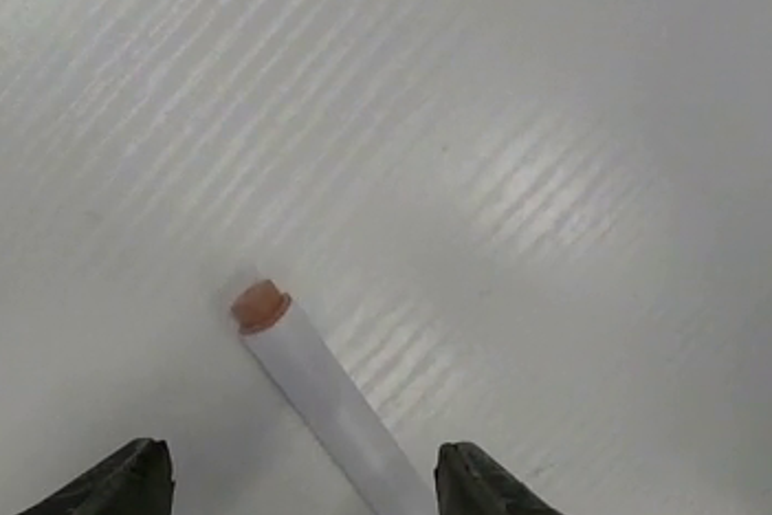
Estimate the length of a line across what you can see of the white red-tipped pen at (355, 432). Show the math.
Physical span ≈ 1.4 cm
Edge pixels: (328, 454), (376, 416)
Span in the image = √((376 - 328)² + (454 - 416)²) = 61 px
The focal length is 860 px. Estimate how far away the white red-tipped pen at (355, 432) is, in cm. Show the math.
Distance from the camera = focal length × physical span / span in the image = 860 × 1.4 / 61 = 19.7 cm
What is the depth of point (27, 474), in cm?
18.1
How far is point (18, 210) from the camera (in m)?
0.169
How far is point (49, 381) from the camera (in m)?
0.177
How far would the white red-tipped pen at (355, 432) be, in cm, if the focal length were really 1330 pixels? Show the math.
Distance from the camera = focal length × physical span / span in the image = 1330 × 1.4 / 61 = 30.5 cm
